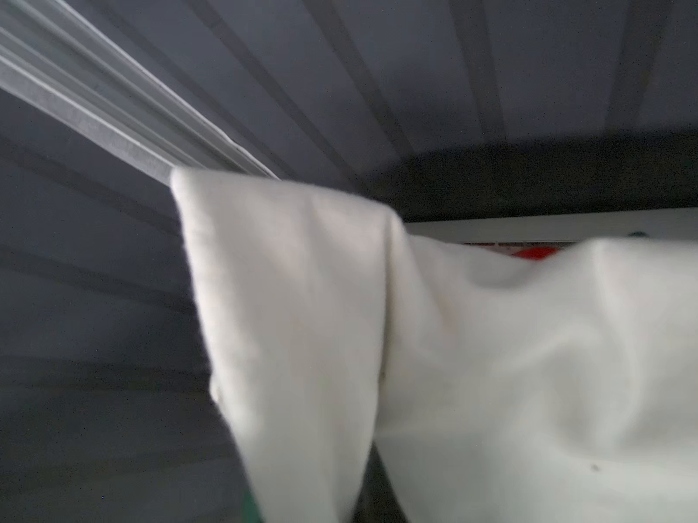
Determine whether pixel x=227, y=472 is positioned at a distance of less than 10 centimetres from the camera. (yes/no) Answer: No.
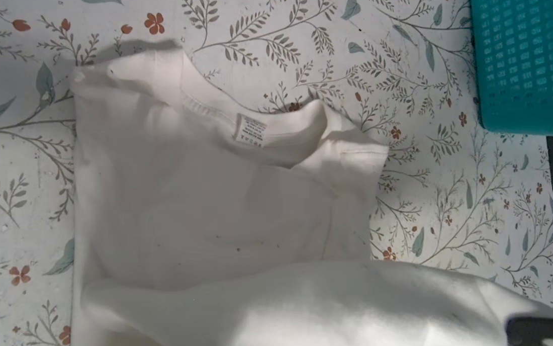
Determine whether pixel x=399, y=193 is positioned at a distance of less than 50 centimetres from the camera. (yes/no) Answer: Yes.
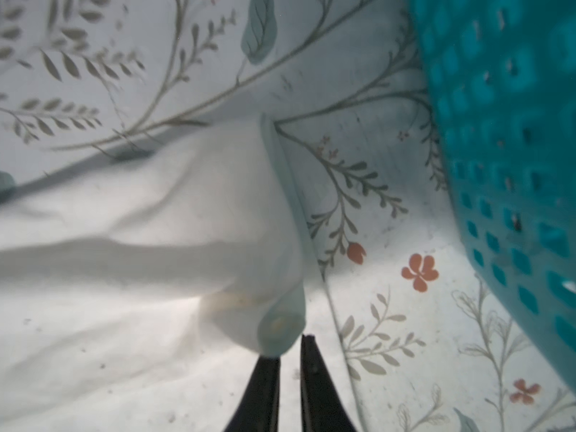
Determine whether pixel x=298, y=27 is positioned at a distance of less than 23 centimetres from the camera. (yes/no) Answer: Yes.
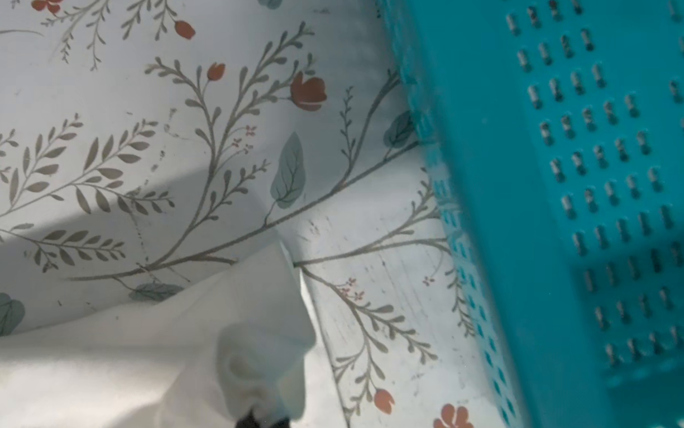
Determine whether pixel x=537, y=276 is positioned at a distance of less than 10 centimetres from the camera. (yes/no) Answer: Yes.
